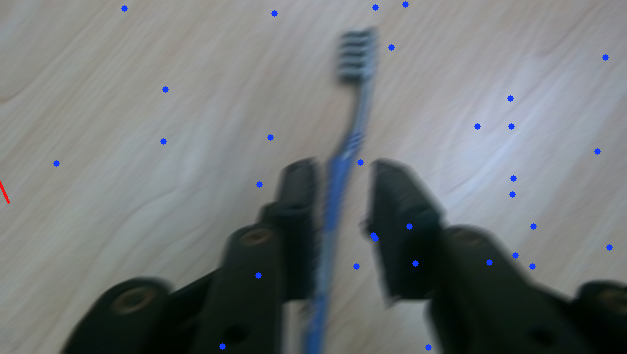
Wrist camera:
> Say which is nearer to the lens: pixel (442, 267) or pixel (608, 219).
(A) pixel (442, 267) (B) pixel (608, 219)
(A) pixel (442, 267)
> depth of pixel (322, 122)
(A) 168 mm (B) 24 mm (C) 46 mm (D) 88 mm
(A) 168 mm
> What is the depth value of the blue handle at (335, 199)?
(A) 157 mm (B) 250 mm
(A) 157 mm
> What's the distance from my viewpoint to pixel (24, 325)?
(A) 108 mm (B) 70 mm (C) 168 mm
(C) 168 mm
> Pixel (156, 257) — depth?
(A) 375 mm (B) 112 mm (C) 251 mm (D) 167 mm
(D) 167 mm
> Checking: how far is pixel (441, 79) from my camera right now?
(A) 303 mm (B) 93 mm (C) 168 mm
(C) 168 mm
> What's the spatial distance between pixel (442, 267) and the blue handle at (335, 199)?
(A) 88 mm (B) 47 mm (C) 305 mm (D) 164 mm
(A) 88 mm
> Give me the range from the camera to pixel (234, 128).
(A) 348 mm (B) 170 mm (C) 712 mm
(B) 170 mm
